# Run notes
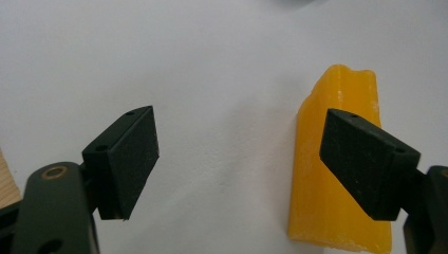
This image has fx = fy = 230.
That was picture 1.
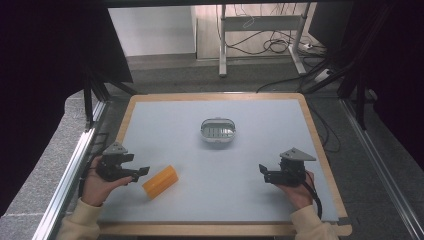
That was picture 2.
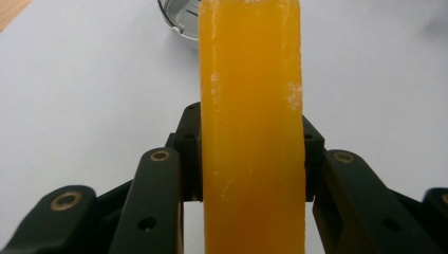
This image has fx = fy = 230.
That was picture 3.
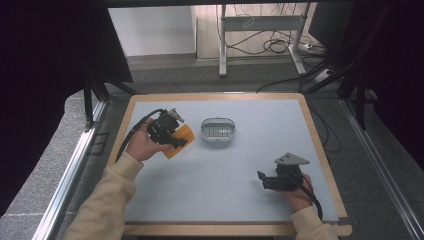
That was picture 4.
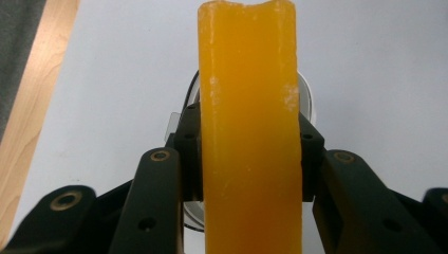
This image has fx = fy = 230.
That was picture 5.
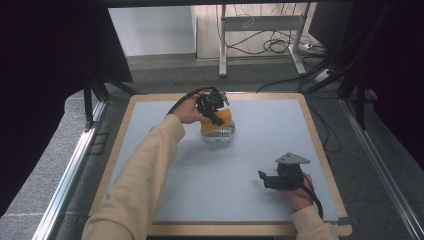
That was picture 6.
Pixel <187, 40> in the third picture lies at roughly 22 cm from the camera.
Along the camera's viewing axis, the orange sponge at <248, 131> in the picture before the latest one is 8 cm out.
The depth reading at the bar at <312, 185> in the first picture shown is 14 cm.
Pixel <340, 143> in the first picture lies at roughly 9 cm from the camera.
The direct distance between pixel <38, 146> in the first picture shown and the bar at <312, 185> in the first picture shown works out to 20 cm.
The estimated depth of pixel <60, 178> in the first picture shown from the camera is 7 cm.
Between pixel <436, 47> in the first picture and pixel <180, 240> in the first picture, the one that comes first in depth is pixel <180, 240> in the first picture.
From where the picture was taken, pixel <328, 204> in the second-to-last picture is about 7 cm away.
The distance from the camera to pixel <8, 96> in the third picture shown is 25 cm.
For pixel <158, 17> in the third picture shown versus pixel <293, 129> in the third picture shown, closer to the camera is pixel <293, 129> in the third picture shown.
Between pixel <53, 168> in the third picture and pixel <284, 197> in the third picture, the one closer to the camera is pixel <284, 197> in the third picture.
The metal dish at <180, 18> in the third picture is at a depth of 22 cm.
